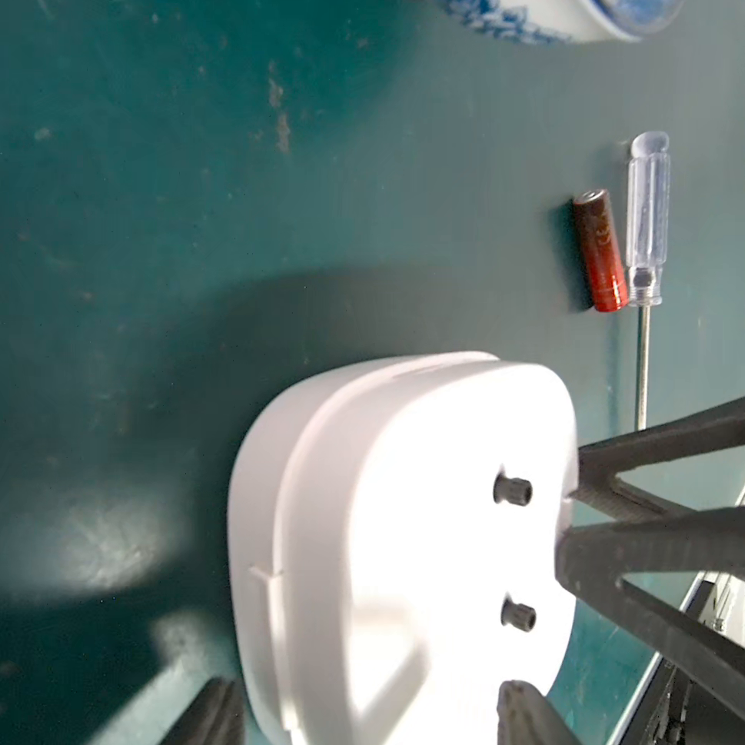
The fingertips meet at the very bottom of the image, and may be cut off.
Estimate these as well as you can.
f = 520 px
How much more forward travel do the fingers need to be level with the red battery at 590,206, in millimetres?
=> 152 mm
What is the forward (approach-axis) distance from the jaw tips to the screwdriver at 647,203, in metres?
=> 0.200 m
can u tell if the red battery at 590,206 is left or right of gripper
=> right
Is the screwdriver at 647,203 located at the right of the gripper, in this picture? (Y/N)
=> Y
